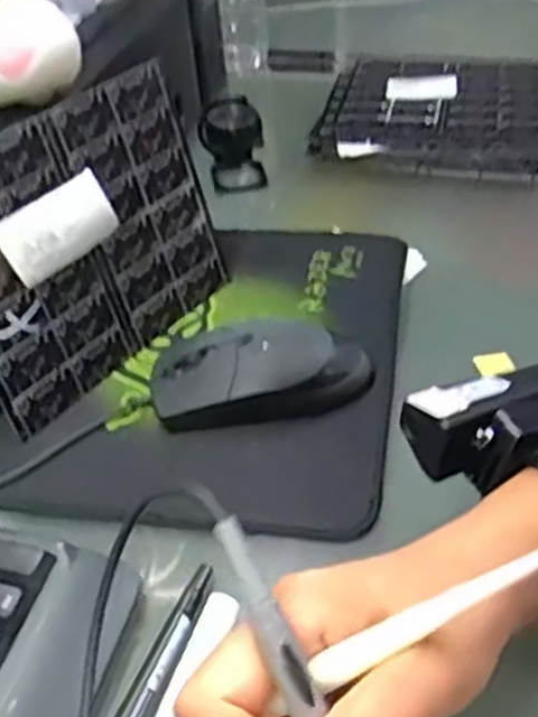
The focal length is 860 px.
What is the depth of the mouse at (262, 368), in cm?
44.4
